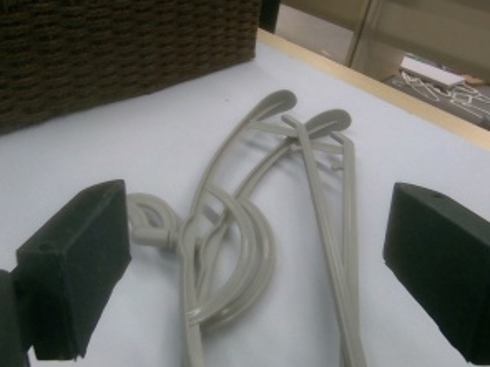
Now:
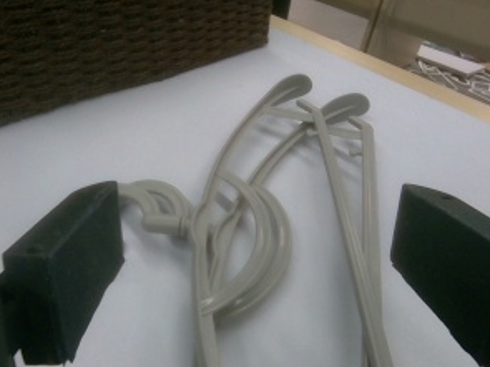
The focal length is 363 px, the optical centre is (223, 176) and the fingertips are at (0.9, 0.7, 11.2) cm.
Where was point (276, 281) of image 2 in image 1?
[260, 292]
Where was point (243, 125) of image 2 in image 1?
[230, 139]
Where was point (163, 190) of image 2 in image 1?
[152, 203]
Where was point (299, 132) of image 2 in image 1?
[284, 146]
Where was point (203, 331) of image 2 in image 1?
[190, 342]
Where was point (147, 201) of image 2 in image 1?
[136, 214]
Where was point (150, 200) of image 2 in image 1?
[139, 213]
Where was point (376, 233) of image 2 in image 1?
[355, 245]
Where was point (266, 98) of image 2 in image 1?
[252, 113]
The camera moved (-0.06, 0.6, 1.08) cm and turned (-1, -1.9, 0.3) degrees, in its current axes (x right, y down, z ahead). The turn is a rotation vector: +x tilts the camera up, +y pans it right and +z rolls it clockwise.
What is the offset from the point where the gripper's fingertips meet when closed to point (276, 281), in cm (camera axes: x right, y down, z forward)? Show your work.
Same point in image 1: (260, 292)
Lens distortion: small
Without the rotation = (260, 292) rotated by (1, 1.9, -0.3) degrees = (273, 285)
Parallax in y = 285 - 281 = 4 px, too small to triangulate
Estimated depth: about 22.0 cm
Right of the camera = (x - centre x) * depth / focal length = (276 - 223) * 22.0 / 363 = 3.2 cm
Down from the camera = (y - centre y) * depth / focal length = (281 - 176) * 22.0 / 363 = 6.4 cm
Offset = (right, down, depth) - fingertips = (3.2, 6.4, 22.0) - (0.9, 0.7, 11.2) = (2.3, 5.7, 10.8) cm
Would closing now pinch that exact spot? no
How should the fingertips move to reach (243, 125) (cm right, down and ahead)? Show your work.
Same point in image 1: (230, 139)
Lens distortion: small
Without the rotation = (230, 139) rotated by (1, 1.9, -0.3) degrees = (242, 132)
Parallax in y = 132 - 125 = 7 px, too small to triangulate
Estimated depth: about 32.9 cm
Right of the camera = (x - centre x) * depth / focal length = (243 - 223) * 32.9 / 363 = 1.8 cm
Down from the camera = (y - centre y) * depth / focal length = (125 - 176) * 32.9 / 363 = -4.6 cm
Offset = (right, down, depth) - fingertips = (1.8, -4.6, 32.9) - (0.9, 0.7, 11.2) = (0.9, -5.3, 21.7) cm
Would closing now pinch that exact spot? no
